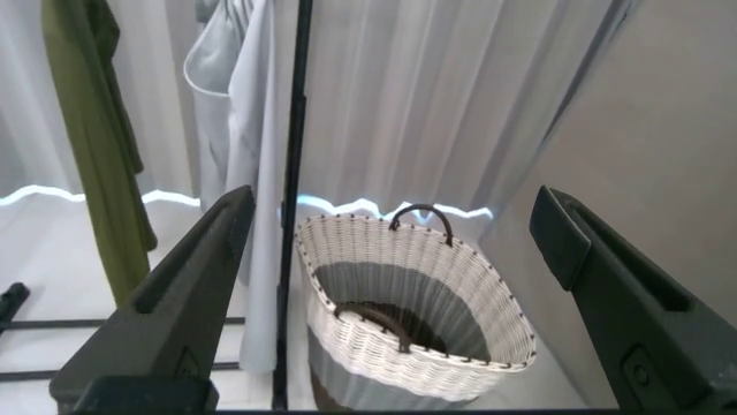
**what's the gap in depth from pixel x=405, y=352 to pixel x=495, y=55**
0.67 meters

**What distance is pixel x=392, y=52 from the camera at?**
1.25 meters

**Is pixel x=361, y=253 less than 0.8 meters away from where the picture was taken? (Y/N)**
N

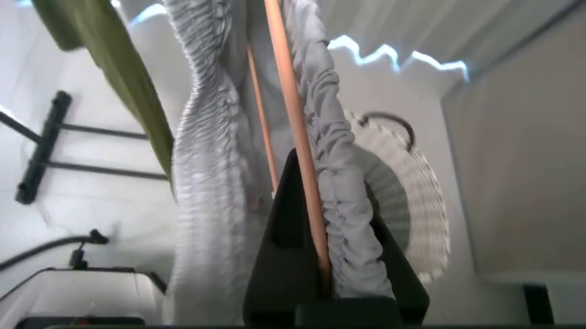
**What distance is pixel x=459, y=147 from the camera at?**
1.33 meters

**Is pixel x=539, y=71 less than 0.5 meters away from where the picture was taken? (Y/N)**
N

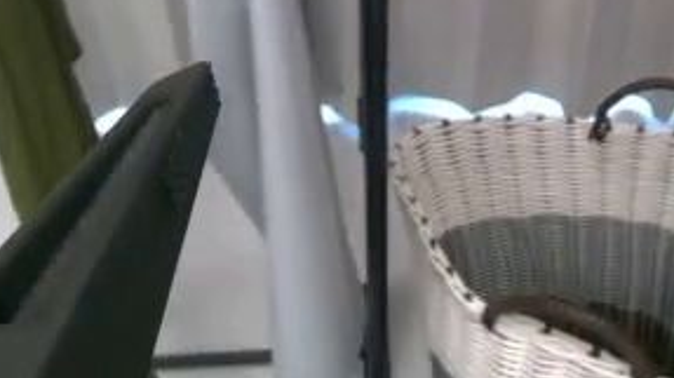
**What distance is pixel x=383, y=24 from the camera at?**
0.68 meters

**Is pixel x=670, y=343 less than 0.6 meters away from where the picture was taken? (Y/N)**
N

